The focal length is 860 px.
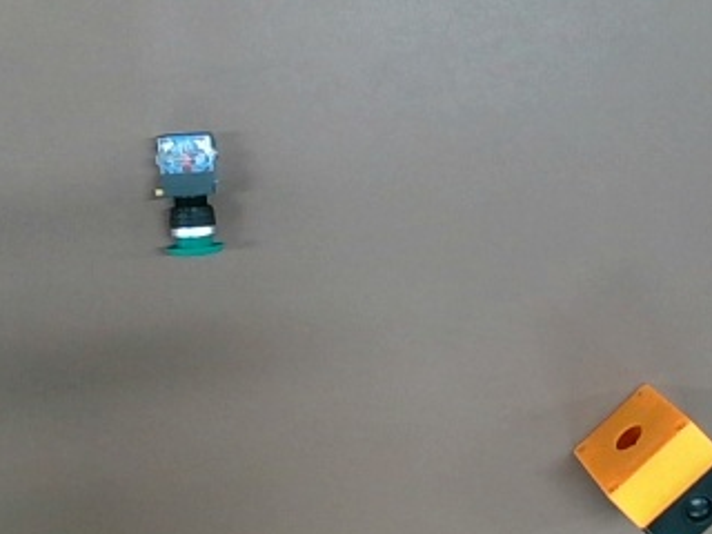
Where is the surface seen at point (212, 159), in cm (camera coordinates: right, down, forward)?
(-9.0, -6.8, 54.0)

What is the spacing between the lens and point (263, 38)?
0.552 meters

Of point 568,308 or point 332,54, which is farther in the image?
point 568,308

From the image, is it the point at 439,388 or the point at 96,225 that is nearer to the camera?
the point at 96,225

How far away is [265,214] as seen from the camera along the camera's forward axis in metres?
0.575

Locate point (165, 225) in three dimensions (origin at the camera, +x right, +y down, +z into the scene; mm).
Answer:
(-127, -27, 571)

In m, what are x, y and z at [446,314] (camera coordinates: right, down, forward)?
(0.062, 0.033, 0.597)

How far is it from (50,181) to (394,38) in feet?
0.800

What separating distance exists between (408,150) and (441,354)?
0.144 m

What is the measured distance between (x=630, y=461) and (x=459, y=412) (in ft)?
0.391

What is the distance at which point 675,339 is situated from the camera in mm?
613

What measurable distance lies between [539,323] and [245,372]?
0.679 feet

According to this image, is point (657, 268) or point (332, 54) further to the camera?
point (657, 268)

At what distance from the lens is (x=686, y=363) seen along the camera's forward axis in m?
0.617

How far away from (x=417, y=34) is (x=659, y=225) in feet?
0.695

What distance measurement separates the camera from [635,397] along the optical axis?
0.616 metres

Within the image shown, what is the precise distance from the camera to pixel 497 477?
24.62 inches

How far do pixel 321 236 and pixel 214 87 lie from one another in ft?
0.394

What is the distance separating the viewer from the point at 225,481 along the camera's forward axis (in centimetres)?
61.2

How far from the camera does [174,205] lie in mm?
553

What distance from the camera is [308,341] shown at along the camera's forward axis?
0.595 m
